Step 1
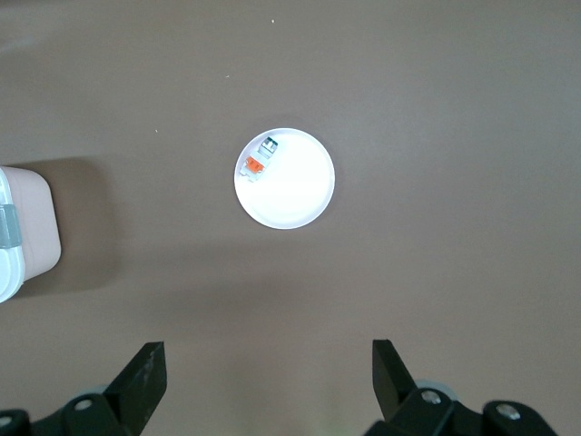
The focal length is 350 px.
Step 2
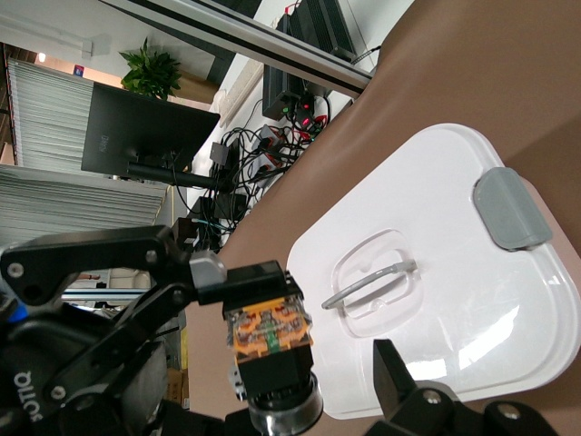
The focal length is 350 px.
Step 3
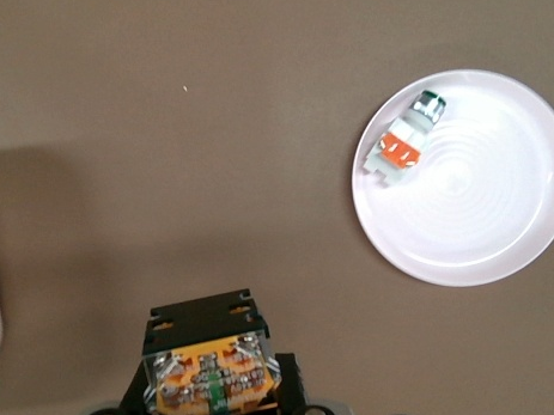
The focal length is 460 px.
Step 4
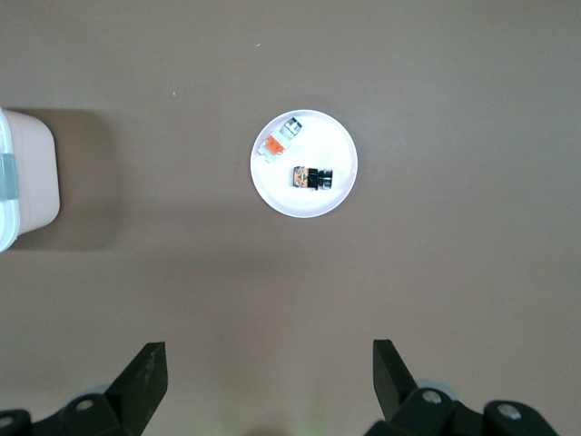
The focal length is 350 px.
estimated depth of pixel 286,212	24.6 inches
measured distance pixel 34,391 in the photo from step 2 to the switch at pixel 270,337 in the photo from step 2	4.5 inches
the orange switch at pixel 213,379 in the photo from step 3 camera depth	4.9 inches
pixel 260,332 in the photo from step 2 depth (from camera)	6.4 inches
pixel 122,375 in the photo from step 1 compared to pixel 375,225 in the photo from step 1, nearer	pixel 122,375 in the photo from step 1
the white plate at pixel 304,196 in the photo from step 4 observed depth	24.8 inches
